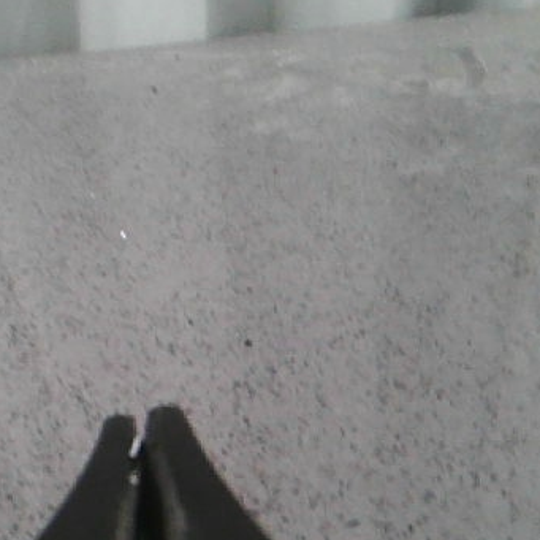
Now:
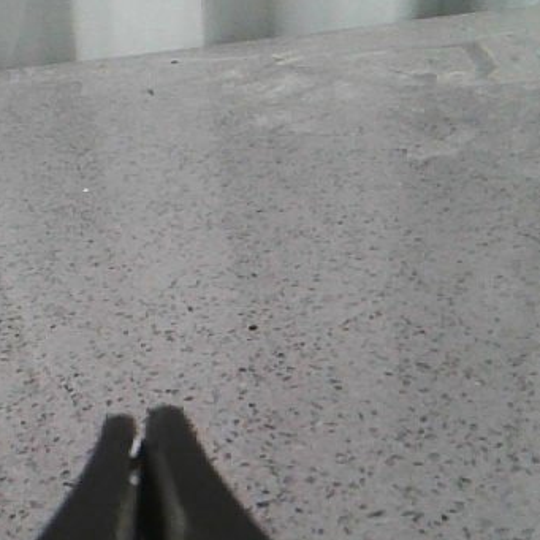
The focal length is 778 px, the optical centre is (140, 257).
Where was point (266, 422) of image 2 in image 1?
[259, 436]
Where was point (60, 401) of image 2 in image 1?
[73, 411]
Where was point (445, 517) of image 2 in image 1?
[412, 528]
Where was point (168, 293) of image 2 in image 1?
[170, 306]
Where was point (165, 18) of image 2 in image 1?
[168, 12]
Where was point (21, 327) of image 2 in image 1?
[35, 336]
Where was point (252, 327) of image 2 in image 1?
[247, 342]
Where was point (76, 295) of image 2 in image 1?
[85, 304]
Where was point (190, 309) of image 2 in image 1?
[191, 323]
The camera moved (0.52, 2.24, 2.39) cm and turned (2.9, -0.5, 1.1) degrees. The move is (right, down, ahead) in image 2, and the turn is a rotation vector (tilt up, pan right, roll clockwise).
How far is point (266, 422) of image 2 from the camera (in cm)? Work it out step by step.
In image 1: (259, 436)
Lens distortion: small
With the camera's turn undone = (259, 436) rotated by (-2.9, 0.5, -1.1) degrees = (271, 476)
Disparity in y = 476 - 422 = 54 px
Pixels from centre = 476 - 257 = 219 px
Depth = (focal length * move down - pixels from centre * move ahead) / disparity = (778 * 2.24 - 219 * 2.39) / 54 = (1742.72 - 523.41) / 54 = 1219.31 / 54 = 22.6 cm
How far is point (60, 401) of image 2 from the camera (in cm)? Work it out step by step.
In image 1: (73, 411)
Lens distortion: small
With the camera's turn undone = (73, 411) rotated by (-2.9, 0.5, -1.1) degrees = (82, 453)
Disparity in y = 453 - 401 = 52 px
Pixels from centre = 453 - 257 = 196 px
Depth = (focal length * move down - pixels from centre * move ahead) / disparity = (778 * 2.24 - 196 * 2.39) / 52 = (1742.72 - 468.44) / 52 = 1274.28 / 52 = 24.5 cm
